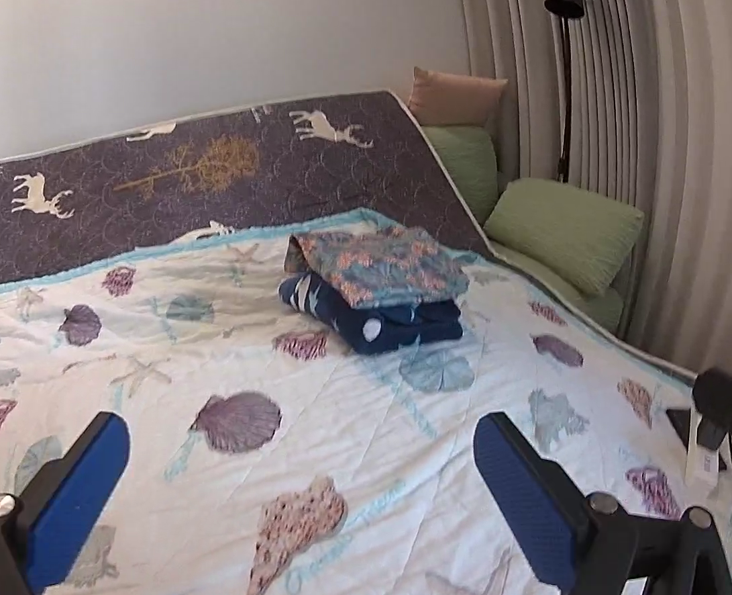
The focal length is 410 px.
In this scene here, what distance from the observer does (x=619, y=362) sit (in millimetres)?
595

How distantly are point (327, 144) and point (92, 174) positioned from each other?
28.30 inches

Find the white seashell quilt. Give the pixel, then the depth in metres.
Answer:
(197, 481), 0.327 metres

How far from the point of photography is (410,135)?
4.349 feet

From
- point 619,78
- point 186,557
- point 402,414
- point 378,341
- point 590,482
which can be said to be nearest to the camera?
point 186,557

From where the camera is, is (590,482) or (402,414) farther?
(402,414)

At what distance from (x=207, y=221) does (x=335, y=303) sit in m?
0.61

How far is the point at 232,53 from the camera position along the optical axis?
3.865 feet

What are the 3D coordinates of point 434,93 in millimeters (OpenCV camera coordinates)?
(266, -722, 1340)

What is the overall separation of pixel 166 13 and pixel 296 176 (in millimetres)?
751

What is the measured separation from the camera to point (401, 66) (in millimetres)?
1470

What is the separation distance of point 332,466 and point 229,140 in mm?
1077

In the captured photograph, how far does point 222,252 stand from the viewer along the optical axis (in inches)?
35.44

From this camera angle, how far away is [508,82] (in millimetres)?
1355

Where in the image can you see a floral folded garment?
(380,270)

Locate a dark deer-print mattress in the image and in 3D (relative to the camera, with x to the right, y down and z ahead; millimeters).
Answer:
(157, 178), at (-575, -339, 1017)

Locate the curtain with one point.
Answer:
(686, 77)

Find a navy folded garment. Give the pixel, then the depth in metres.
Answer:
(384, 319), 0.536 metres

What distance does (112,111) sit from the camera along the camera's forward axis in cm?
105.5

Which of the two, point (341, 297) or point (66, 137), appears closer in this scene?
point (341, 297)

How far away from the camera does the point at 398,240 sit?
62.0 centimetres

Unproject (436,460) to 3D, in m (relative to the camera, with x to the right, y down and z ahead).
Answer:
(0.068, 0.147, 0.355)
